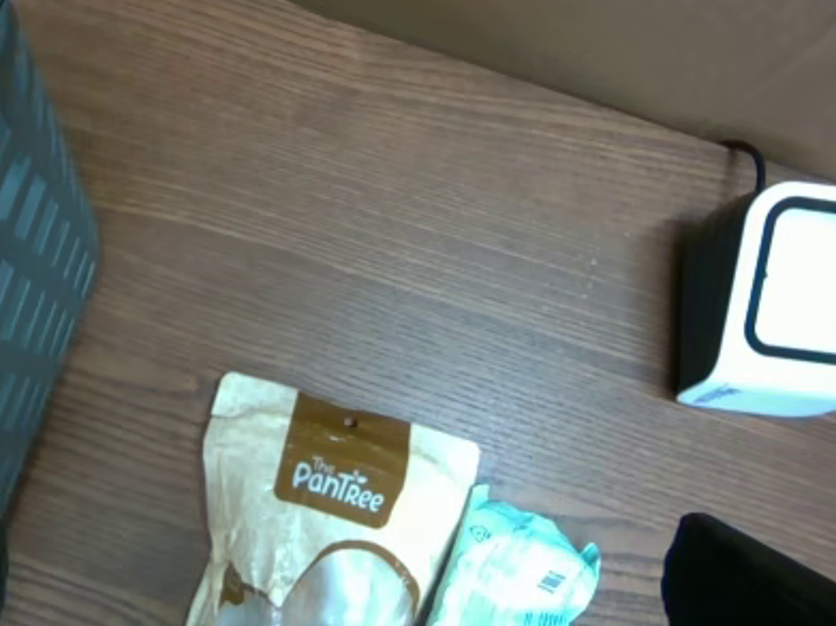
how far forward must the claw go to be level with the PanTree snack bag at (338, 481)
Reply in plain English. Answer: About 21.7 cm along the axis.
lateral offset of the PanTree snack bag at (338, 481) from the gripper fingers? Reply in plain English. Answer: From here, 0.5 cm right.
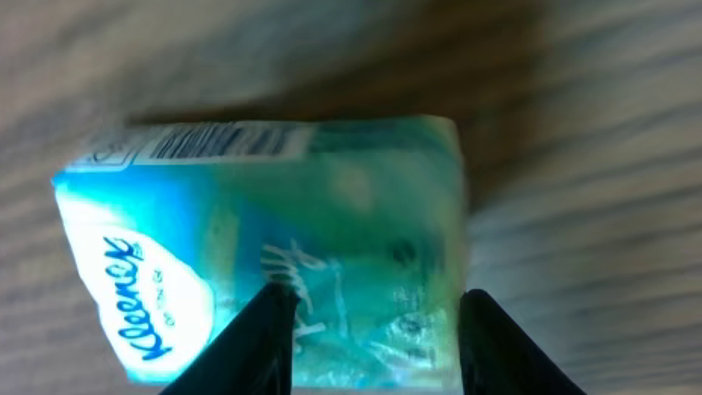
lateral offset of the green packet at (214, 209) from the gripper fingers? Reply in plain English. Answer: From here, 3.1 cm left.
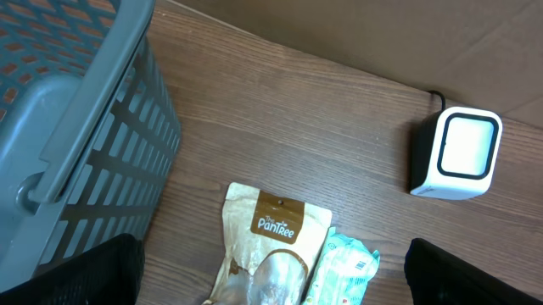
lateral offset of the green packet from the gripper fingers? Reply in plain English. Answer: From here, 10.3 cm right.
